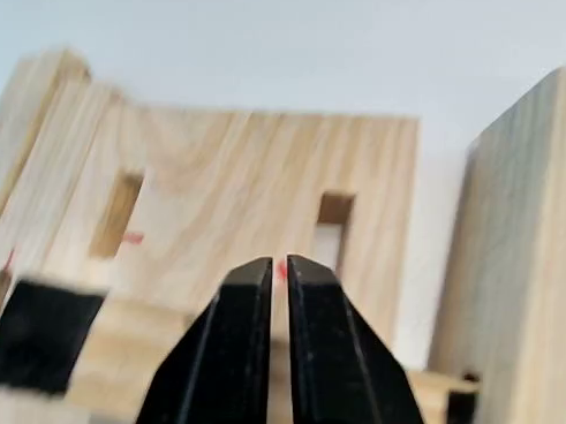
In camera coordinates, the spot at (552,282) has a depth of 95 millimeters.
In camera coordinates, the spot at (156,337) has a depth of 109 millimeters.
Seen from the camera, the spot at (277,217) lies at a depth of 129 millimeters.
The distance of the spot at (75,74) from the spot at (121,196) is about 77 millimeters.
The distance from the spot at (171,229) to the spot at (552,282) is 122 millimeters.
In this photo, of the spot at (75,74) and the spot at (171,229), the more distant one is the spot at (75,74).
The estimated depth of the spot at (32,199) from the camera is 147 millimeters.
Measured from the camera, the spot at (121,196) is 145 millimeters away.
